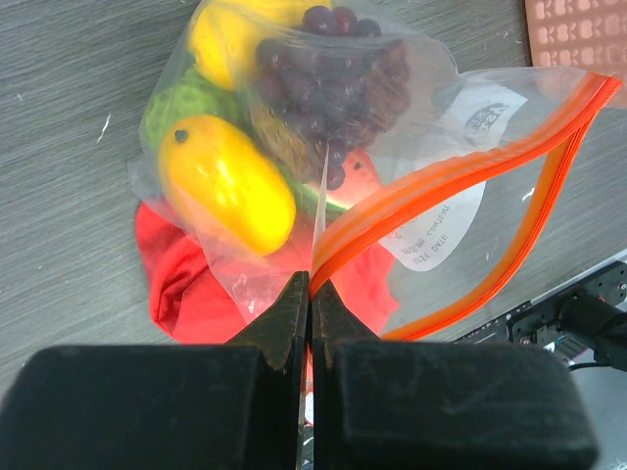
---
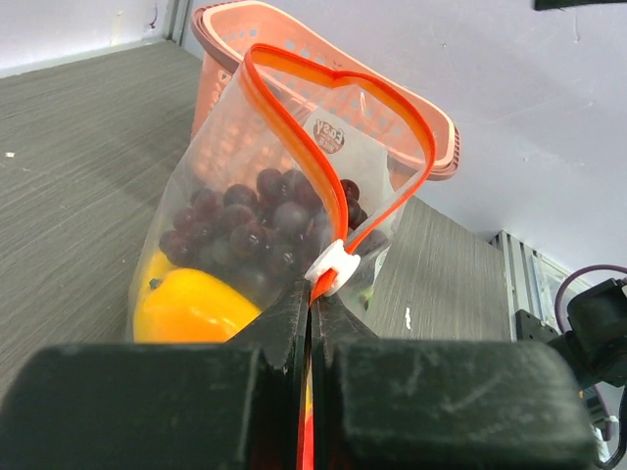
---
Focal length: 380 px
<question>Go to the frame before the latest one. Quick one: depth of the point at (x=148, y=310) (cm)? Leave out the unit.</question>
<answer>35.4</answer>
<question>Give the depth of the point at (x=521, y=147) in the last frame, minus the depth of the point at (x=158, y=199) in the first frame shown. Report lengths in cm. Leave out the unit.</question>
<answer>33.2</answer>
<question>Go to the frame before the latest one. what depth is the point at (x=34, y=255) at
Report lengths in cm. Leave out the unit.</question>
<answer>31.0</answer>
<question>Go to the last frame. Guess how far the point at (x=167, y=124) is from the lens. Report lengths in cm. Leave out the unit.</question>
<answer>51.2</answer>
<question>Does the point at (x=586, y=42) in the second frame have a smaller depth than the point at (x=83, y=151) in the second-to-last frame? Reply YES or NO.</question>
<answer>NO</answer>
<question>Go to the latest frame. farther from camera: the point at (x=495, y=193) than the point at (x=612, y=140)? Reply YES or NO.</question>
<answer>YES</answer>
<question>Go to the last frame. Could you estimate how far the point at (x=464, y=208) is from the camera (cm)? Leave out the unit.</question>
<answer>74.2</answer>
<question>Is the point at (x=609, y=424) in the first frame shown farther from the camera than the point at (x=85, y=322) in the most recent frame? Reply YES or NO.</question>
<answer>YES</answer>
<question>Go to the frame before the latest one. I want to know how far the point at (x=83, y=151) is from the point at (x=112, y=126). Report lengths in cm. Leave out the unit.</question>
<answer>2.9</answer>
